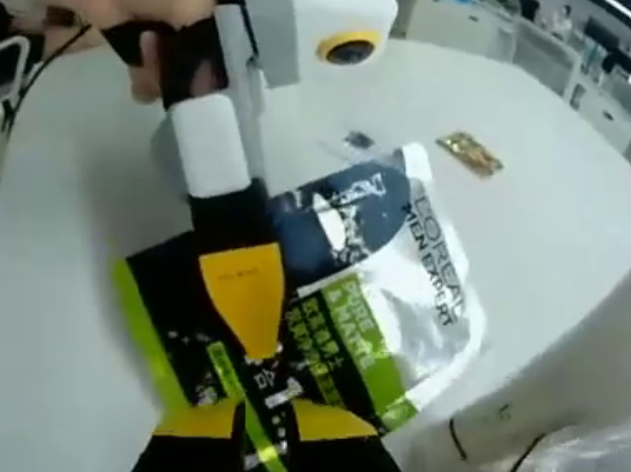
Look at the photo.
Euclidean the white table located at (72, 229)–the flat sachet located at (364, 304) (cm) ... 16.7
the surface at (186, 150) depth (cm) ... 10.2
the surface at (294, 210) distance from the surface at (511, 441) (cm) ... 11.6
distance the surface at (236, 377) to the surface at (79, 409) (cm) ... 7.2
the white table located at (72, 229) depth (from camera) (cm) ... 17.2
3D distance between the surface at (186, 150) and the surface at (503, 185) (cm) ... 31.0
distance camera to the surface at (294, 210) (cm) ... 14.3
